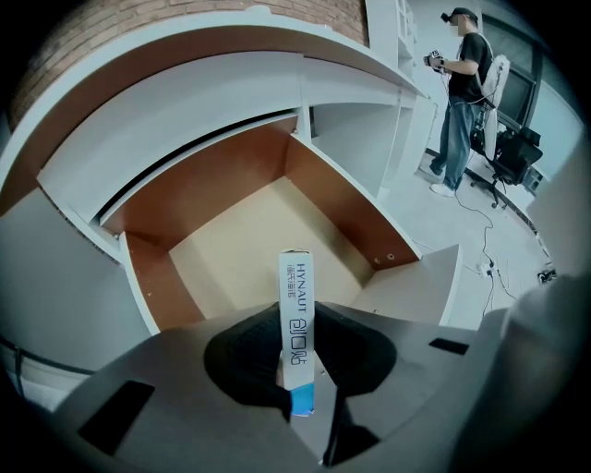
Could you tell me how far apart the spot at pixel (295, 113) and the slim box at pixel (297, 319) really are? About 24.5 centimetres apart.
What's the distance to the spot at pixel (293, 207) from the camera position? 24.5 centimetres.
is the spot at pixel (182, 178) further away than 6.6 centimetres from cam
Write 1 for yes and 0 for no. 1
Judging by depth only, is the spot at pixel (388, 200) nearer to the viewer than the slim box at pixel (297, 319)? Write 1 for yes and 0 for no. 0
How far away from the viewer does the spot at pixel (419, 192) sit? Roughly 104.1 centimetres.
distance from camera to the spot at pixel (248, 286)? The depth is 19.6 centimetres.
